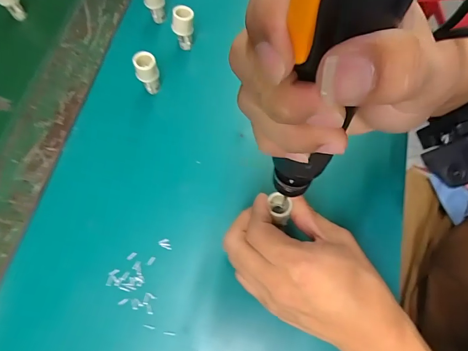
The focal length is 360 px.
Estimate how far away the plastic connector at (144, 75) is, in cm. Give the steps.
Opposite edges: (141, 51), (153, 94)
True size ≈ 4.2 cm
Apparent size = √((153 - 141)² + (94 - 51)²) = 45 px
Depth = focal length × true size / apparent size = 360 × 4.2 / 45 = 33.6 cm
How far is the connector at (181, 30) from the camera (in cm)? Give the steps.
Opposite edges: (183, 5), (182, 49)
True size ≈ 4.4 cm
Apparent size = √((183 - 182)² + (49 - 5)²) = 44 px
Depth = focal length × true size / apparent size = 360 × 4.4 / 44 = 36.0 cm
